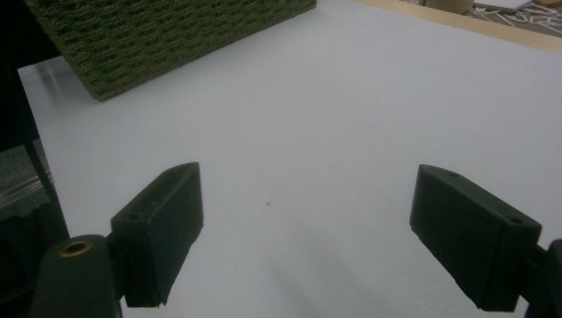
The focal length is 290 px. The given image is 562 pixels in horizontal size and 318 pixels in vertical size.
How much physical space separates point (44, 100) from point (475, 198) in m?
0.471

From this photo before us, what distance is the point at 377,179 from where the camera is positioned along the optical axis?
233mm

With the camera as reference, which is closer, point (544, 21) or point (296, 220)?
point (296, 220)

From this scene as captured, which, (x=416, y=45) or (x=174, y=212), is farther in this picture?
(x=416, y=45)

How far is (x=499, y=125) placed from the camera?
0.260m

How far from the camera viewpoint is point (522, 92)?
0.945 feet

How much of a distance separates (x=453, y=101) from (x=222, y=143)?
23.6cm

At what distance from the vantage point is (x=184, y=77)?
374mm

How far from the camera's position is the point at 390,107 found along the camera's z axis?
29.2 cm

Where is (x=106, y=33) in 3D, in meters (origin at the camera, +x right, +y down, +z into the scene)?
(-0.195, -0.141, 0.321)

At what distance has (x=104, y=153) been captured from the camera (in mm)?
288

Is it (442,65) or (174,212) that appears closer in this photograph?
(174,212)

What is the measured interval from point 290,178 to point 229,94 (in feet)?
0.485

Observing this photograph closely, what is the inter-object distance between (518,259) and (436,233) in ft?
0.074

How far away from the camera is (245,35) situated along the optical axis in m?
0.436

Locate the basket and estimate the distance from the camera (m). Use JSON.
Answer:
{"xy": [153, 40], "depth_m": 0.355}

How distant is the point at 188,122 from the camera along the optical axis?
1.014ft

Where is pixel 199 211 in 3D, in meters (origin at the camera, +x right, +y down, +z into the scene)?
(-0.026, 0.017, 0.093)
